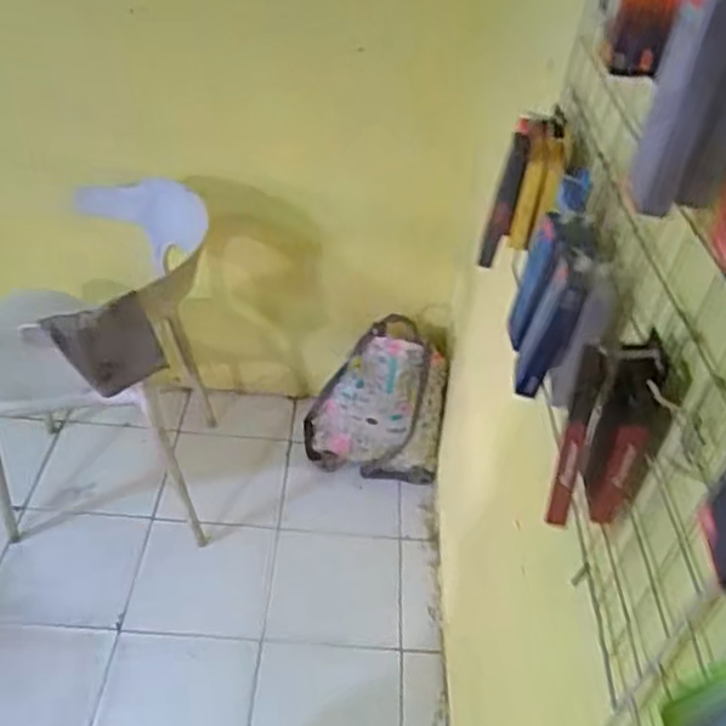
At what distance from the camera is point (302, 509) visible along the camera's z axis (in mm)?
1884

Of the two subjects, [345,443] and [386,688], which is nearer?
[386,688]

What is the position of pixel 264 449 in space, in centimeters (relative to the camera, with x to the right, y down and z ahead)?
(-25.5, 22.6, 198.0)

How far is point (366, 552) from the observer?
1.809 metres

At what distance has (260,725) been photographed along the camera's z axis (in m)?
1.473

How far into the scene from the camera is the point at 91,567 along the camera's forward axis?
1.668m

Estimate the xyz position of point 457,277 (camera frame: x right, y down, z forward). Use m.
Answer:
(0.240, -0.216, 1.960)

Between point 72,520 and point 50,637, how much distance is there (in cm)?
28.0

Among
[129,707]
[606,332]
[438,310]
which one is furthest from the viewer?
[438,310]

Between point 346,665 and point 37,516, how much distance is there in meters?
0.775

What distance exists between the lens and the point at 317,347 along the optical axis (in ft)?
6.610

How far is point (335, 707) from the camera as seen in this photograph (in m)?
1.511

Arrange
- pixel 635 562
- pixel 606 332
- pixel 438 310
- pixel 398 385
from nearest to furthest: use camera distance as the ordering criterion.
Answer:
pixel 635 562, pixel 606 332, pixel 398 385, pixel 438 310

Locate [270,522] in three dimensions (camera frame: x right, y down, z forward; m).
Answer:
(-0.226, 0.389, 1.851)

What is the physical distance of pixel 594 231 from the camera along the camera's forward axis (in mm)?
805

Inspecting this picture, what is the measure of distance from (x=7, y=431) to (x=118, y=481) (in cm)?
30.8

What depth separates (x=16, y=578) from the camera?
1.641m

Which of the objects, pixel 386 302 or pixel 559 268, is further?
pixel 386 302

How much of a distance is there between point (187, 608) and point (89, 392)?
52.2 cm

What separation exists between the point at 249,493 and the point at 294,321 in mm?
449

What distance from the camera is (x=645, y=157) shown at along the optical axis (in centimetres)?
56.9

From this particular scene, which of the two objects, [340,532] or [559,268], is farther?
[340,532]

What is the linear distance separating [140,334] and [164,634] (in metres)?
0.691
